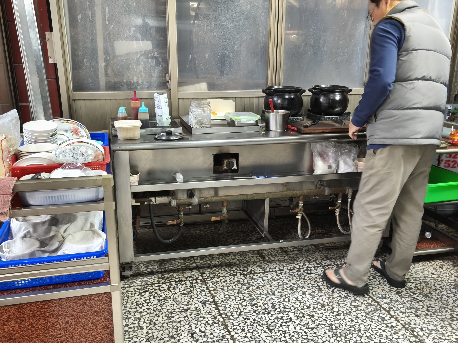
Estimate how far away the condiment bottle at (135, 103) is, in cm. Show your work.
Edges: (135, 90), (135, 119)
True span ≈ 17.7 cm
Apparent span = 119 - 90 = 29 px
Focal length ≈ 440 px
Distance = focal length * true span / apparent span = 440 * 17.7 / 29 = 268.6 cm
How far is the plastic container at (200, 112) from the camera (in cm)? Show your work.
Edges: (199, 100), (199, 128)
True span ≈ 16.6 cm
Apparent span = 128 - 100 = 28 px
Distance = focal length * true span / apparent span = 440 * 16.6 / 28 = 260.9 cm
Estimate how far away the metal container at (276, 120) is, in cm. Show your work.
Edges: (263, 114), (289, 114)
True span ≈ 15.7 cm
Apparent span = 289 - 263 = 26 px
Distance = focal length * true span / apparent span = 440 * 15.7 / 26 = 265.7 cm
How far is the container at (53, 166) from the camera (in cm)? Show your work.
Edges: (11, 166), (109, 158)
True span ≈ 39.5 cm
Apparent span = sqrt((109 - 11)^2 + (166 - 158)^2) = 98 px
Distance = focal length * true span / apparent span = 440 * 39.5 / 98 = 177.3 cm
